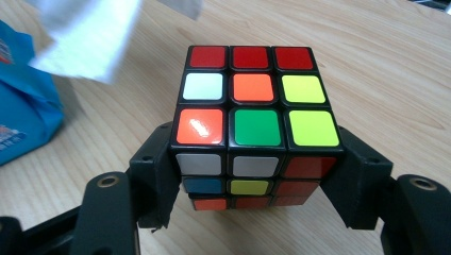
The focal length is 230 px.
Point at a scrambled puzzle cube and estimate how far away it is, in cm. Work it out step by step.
Position in the image: (255, 149)
Opposite edges: (172, 128), (336, 128)
Apparent size = 336 - 172 = 164 px
Actual size ≈ 4.9 cm
Distance = focal length × actual size / apparent size = 230 × 4.9 / 164 = 6.9 cm
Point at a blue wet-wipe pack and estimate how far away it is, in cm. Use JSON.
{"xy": [30, 103], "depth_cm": 14.3}
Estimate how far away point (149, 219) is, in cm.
6.8
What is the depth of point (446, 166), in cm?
14.9
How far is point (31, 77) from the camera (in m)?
0.149
